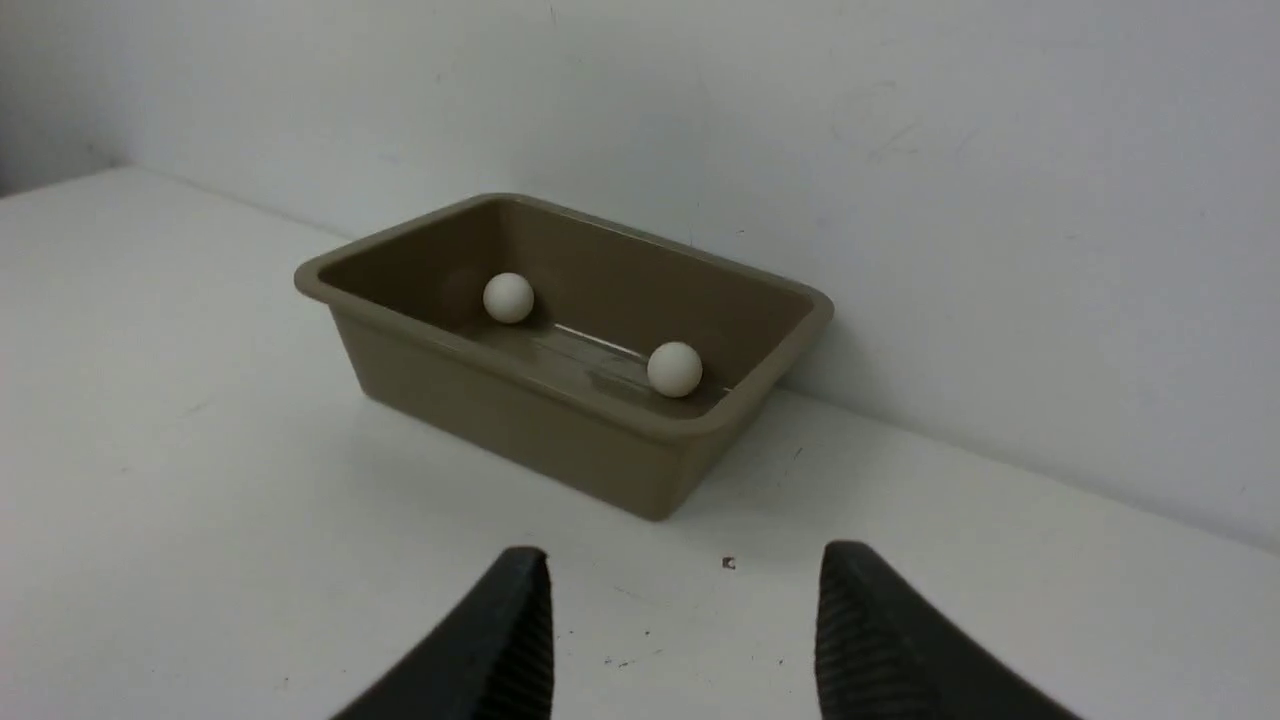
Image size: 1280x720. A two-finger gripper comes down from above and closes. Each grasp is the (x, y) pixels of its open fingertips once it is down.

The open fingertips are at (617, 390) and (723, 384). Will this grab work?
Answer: No

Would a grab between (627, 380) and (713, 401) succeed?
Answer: Yes

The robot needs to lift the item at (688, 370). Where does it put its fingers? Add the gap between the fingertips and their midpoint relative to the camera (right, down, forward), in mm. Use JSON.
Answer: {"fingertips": [[620, 373], [724, 402]], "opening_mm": 82, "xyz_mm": [9, 8, 671]}

